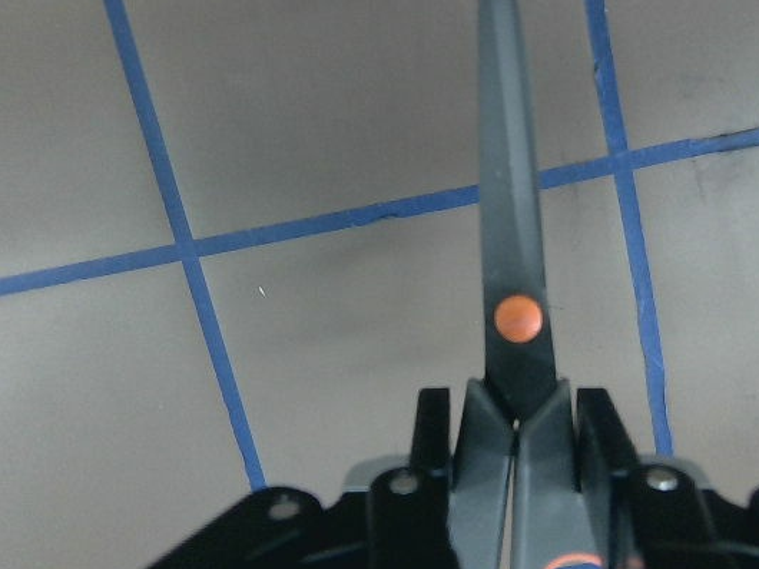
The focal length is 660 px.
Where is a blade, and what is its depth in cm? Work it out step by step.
Location: (519, 369)
Opposite edges: (480, 169), (534, 167)
Size in the image = √((534 − 480)² + (169 − 167)²) = 54 px
Actual size ≈ 1.2 cm
Depth = focal length × actual size ÷ size in the image = 660 × 1.2 ÷ 54 = 14.7 cm
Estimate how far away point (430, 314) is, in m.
0.370
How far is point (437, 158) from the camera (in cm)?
35.5
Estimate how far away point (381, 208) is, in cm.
36.0
